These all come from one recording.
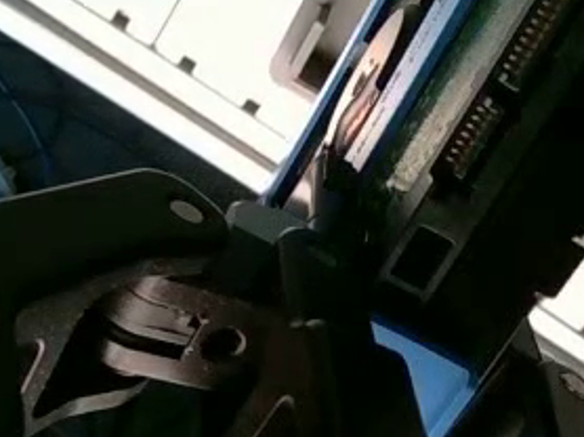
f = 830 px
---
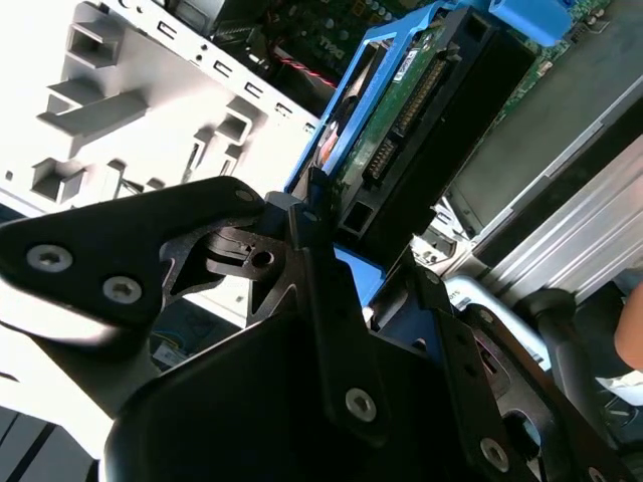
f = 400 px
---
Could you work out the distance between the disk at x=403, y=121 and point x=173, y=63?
35.6 cm.

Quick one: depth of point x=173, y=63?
39.6 cm.

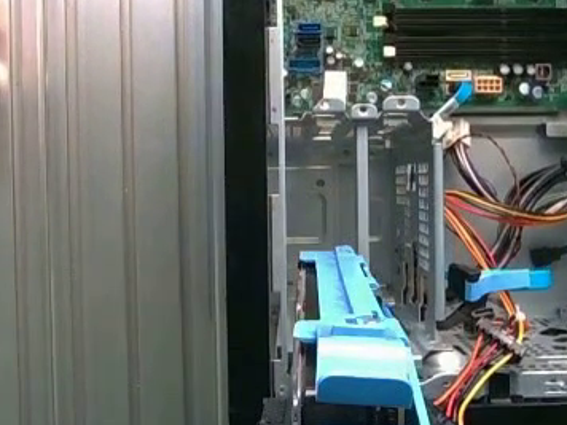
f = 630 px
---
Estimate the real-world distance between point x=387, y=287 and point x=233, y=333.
18.8 cm.

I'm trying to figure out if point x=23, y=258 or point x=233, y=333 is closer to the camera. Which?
Point x=233, y=333.

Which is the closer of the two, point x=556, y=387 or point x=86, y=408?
Point x=556, y=387.

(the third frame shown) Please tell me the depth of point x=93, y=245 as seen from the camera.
46.1 cm.

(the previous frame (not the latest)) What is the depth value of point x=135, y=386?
6.7 cm.

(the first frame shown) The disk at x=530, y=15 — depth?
11.6 cm.

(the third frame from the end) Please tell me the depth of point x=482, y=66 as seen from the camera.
12.2 cm.

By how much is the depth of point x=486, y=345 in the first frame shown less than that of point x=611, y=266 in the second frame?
37.6 cm.

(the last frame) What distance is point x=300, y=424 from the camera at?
12.3 cm.

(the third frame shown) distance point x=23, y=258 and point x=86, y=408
11.8 cm.

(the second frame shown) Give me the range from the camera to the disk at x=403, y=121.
11.9 cm.

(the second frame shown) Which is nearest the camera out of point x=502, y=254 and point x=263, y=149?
Point x=502, y=254.

